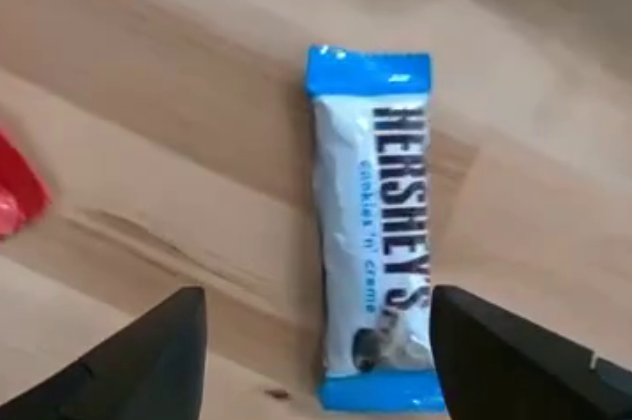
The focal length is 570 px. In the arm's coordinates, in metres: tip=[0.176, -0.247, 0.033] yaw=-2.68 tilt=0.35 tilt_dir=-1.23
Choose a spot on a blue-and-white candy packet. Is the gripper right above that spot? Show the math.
Blue-and-white candy packet: pixel (376, 226)
Spot straight below the gripper: (304, 277)
Gap right in the picture: about 0.017 m
Gap up in the picture: about 0.014 m
Picture right, in the arm's axes = (cos(yaw), sin(yaw)) = (cos(-2.68), sin(-2.68)) = (-0.895, -0.445)
Picture up, in the arm's axes = (-sin(yaw), cos(yaw)) = (0.445, -0.895)
Move = gap right * picture right + gap up * picture up = 0.017 * (-0.895, -0.445) + 0.014 * (0.445, -0.895) = (-0.009, -0.020) m
Goal = tip + move = (0.176, -0.247) + (-0.009, -0.020) = (0.167, -0.267) m
Length of the move = sqrt((-0.009)^2 + (-0.020)^2) = 0.022 m
Lined up (within 0.02 m)? 0.022 >= 0.02, so no
